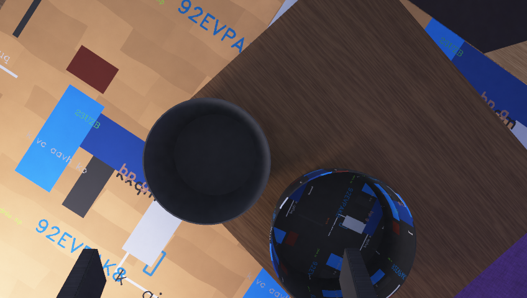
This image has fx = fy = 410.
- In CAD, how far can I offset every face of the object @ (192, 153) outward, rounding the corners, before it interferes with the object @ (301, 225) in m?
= 0.028
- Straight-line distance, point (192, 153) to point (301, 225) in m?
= 0.191
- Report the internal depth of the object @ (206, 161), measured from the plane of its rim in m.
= 0.104
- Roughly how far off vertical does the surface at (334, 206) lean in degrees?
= 90
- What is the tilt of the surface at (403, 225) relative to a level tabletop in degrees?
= 86
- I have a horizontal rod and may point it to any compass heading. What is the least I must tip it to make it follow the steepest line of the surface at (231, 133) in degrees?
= 0
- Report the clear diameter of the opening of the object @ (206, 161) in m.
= 0.149
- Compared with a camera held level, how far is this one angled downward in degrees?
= 86
